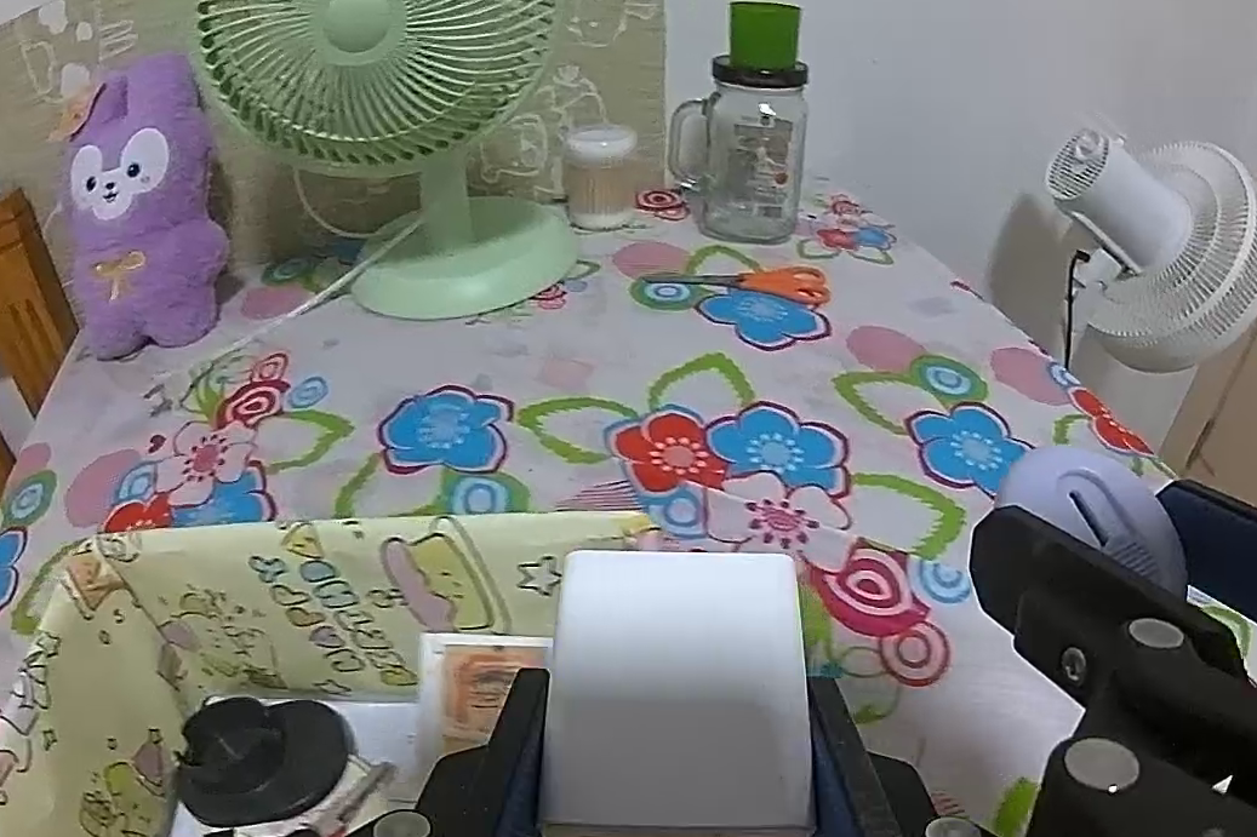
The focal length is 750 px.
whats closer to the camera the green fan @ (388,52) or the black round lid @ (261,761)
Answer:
the black round lid
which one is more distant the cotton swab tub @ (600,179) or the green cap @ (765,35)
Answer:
the cotton swab tub
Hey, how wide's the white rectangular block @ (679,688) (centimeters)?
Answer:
about 3.7 cm
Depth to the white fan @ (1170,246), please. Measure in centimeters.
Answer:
about 62.7 cm
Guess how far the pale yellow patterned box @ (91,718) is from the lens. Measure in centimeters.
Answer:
about 17.9 cm
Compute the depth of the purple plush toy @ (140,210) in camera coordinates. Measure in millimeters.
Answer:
about 394 mm
